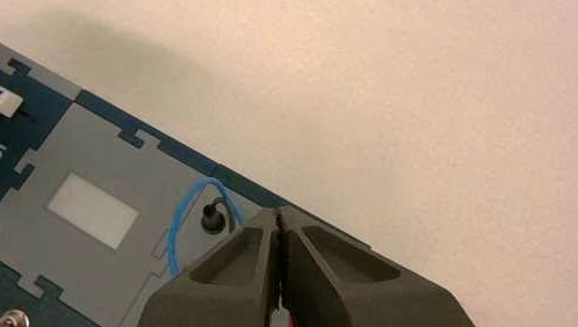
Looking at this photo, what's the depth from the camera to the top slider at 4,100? approx. 28 cm
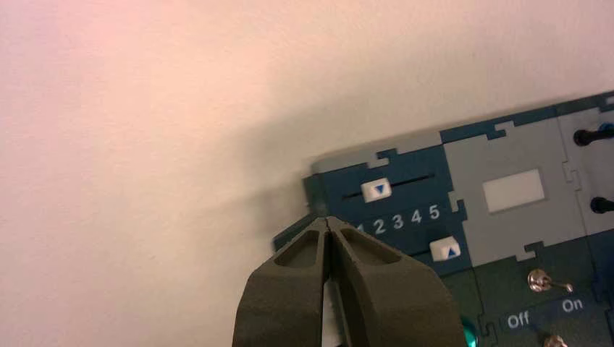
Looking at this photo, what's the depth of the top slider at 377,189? approx. 23 cm
